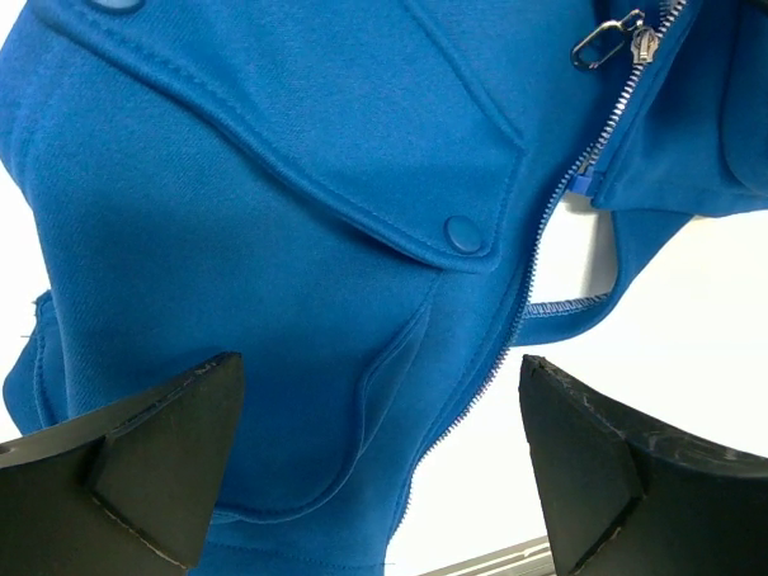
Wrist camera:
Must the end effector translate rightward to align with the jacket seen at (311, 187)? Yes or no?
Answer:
No.
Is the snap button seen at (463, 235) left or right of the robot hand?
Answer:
The snap button seen at (463, 235)? right.
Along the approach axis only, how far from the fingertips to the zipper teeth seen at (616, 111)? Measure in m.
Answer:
It's 0.109 metres.
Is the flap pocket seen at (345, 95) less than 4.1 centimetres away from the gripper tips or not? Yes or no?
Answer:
No.
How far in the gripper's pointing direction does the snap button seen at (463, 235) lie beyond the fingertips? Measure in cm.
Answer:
The snap button seen at (463, 235) is 5.4 centimetres ahead.
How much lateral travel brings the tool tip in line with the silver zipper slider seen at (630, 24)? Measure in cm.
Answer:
Close to 9.8 centimetres to the right.
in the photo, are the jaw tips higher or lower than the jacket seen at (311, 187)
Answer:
The jaw tips are lower in the photo.
